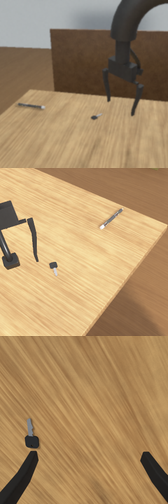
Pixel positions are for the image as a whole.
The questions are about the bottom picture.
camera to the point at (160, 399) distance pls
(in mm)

164 mm

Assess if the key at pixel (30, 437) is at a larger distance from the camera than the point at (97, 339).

yes

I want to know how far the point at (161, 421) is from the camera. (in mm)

174 mm

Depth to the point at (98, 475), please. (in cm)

21.7 cm

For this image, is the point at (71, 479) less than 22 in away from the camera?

yes

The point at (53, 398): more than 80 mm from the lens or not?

yes

